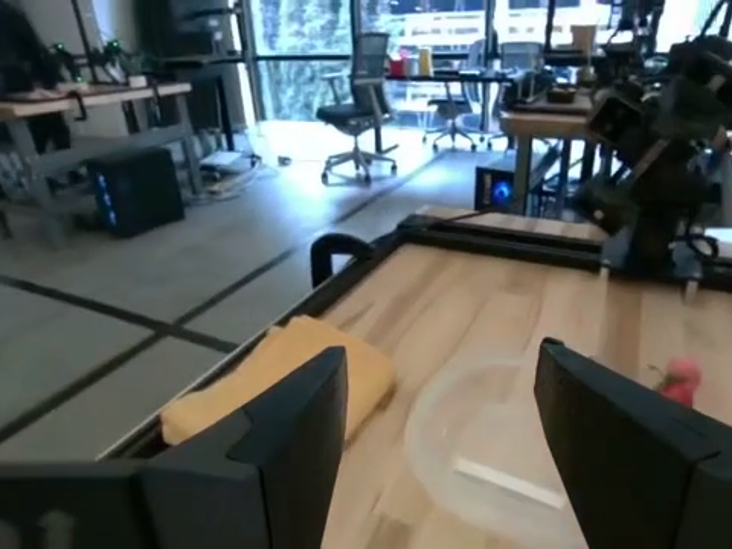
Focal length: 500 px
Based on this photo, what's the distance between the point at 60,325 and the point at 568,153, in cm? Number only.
272.7
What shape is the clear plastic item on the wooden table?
Round
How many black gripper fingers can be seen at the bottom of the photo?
Two
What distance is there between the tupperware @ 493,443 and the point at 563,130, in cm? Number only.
167.6
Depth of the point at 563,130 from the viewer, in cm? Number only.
180.1
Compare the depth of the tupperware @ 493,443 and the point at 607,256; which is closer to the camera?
tupperware @ 493,443
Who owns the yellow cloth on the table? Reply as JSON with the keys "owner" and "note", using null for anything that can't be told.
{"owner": null, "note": "The photo can't show who owns the cloth."}
